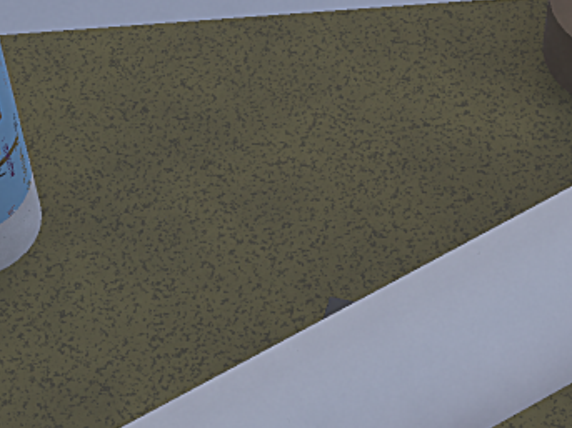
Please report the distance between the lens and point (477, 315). approximately 48.1 cm
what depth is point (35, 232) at approximately 101.6 cm
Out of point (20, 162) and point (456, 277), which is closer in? point (456, 277)
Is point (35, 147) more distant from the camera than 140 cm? no
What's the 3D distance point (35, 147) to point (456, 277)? approximately 61.6 cm
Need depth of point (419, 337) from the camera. approximately 47.8 cm
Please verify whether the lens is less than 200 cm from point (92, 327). yes
